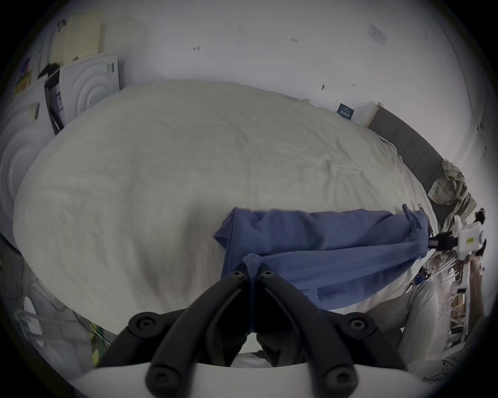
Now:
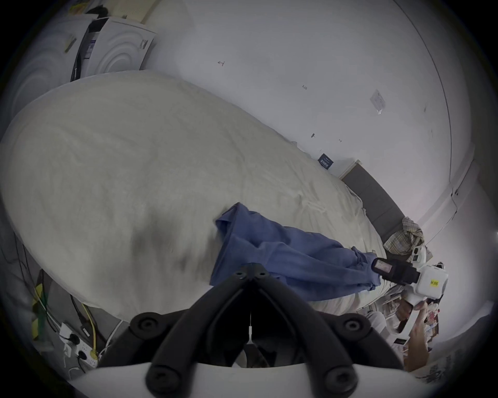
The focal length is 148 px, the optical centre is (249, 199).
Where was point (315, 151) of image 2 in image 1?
[331, 103]
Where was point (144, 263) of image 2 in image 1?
[145, 306]
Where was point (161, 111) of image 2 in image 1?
[141, 122]
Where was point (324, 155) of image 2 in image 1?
[341, 104]
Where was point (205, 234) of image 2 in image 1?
[205, 256]
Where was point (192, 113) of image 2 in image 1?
[176, 109]
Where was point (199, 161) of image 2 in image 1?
[189, 162]
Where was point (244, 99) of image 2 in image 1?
[236, 73]
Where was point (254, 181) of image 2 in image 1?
[264, 161]
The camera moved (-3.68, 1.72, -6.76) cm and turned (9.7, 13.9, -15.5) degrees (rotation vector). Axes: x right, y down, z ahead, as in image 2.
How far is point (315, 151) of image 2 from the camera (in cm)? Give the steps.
Same point in image 1: (331, 103)
Lens distortion: too large to triangulate
Depth ≈ 128.9 cm
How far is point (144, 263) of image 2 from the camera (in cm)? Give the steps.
Same point in image 1: (145, 306)
Lens distortion: too large to triangulate
Depth ≈ 11.6 cm
